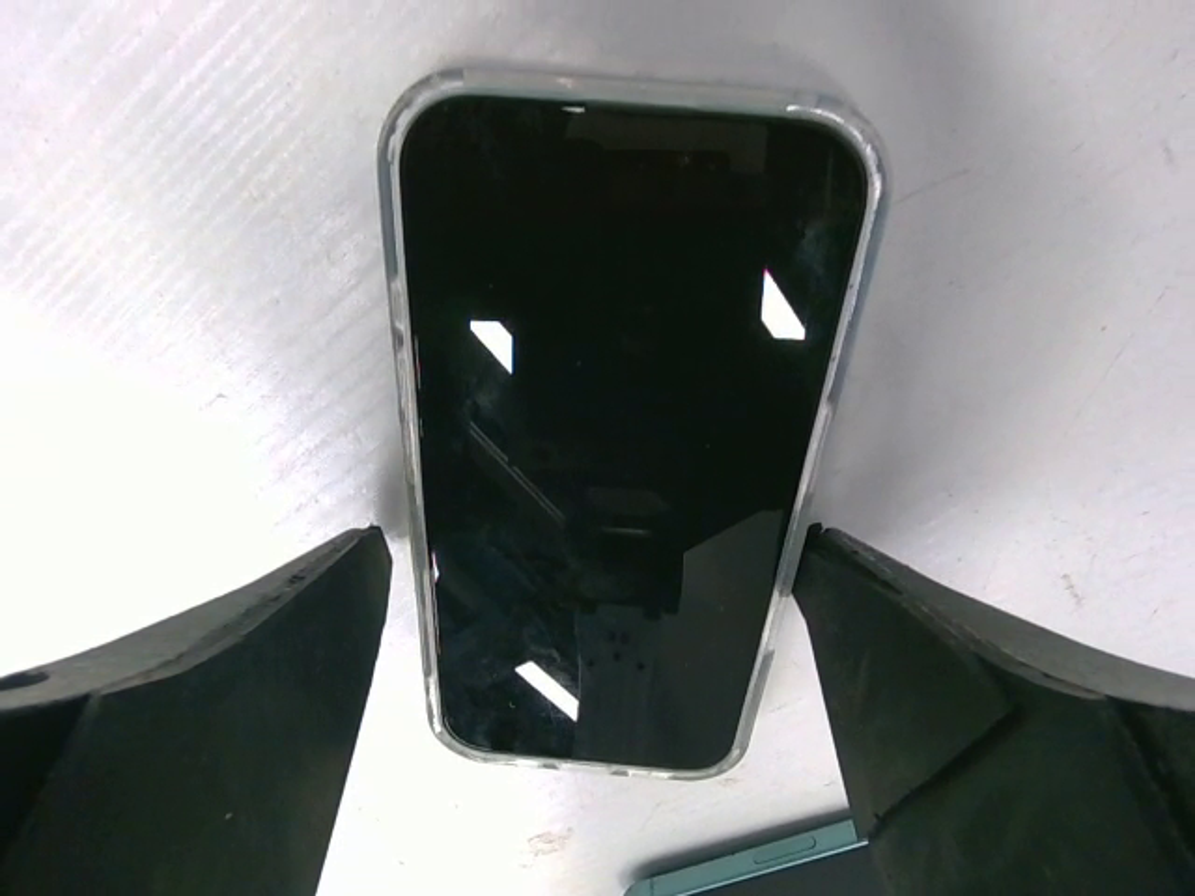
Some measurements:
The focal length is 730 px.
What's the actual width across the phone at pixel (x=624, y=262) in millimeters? 75 mm.
